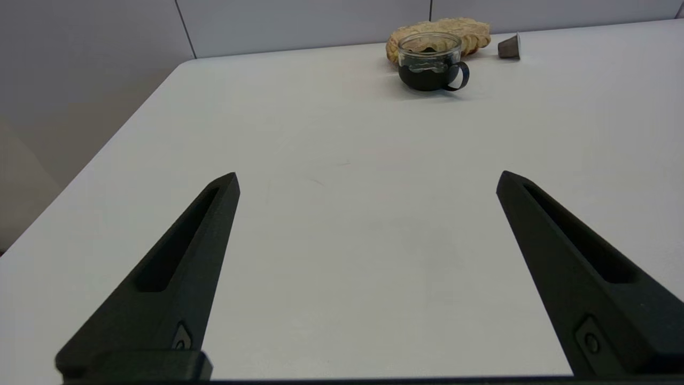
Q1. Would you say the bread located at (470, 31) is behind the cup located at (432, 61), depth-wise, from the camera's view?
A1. Yes.

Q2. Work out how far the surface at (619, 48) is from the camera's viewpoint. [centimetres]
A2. 49.1 cm.

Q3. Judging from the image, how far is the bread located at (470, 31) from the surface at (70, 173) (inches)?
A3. 34.0 in.

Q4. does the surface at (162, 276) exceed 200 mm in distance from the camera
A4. No.

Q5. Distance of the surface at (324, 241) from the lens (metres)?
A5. 0.261 m.

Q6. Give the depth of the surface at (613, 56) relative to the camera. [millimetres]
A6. 470 mm.

